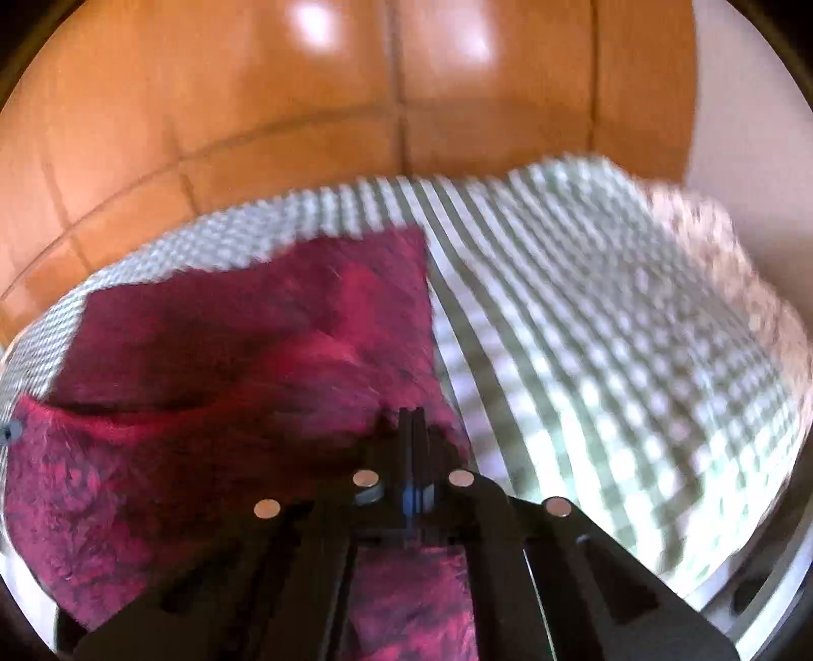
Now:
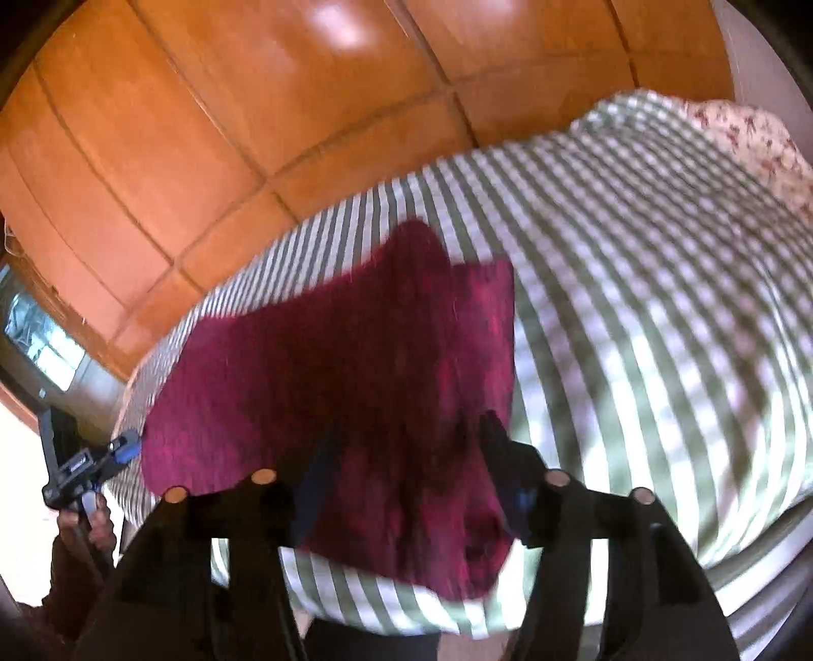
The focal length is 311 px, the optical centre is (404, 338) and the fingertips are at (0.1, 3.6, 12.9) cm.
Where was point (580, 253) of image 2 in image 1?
[506, 313]
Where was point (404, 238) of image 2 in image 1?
[307, 250]
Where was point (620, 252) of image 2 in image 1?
[550, 319]
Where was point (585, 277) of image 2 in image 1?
[510, 341]
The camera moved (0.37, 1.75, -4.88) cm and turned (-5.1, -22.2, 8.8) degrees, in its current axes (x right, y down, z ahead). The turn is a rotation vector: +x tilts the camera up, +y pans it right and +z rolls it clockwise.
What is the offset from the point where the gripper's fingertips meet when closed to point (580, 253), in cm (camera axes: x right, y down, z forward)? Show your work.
Match in image 1: (506, 313)
Lens distortion: too large to triangulate
Estimated depth ≈ 23.2 cm
Right of the camera ≈ 15.3 cm
Down from the camera ≈ -7.4 cm
From the fingertips = (right, down, depth) - fingertips = (15.3, -7.4, 23.2) - (0.1, 3.6, 12.9) = (15.2, -11.0, 10.3) cm
Would closing now pinch that exact spot? no
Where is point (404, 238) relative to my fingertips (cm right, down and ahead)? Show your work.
Match in image 1: (307, 250)
Lens distortion: too large to triangulate
Estimated depth ≈ 28.0 cm
Right of the camera ≈ 0.1 cm
Down from the camera ≈ -9.3 cm
From the fingertips = (right, down, depth) - fingertips = (0.1, -9.3, 28.0) - (0.1, 3.6, 12.9) = (0.0, -12.9, 15.1) cm
Would closing now pinch that exact spot? no
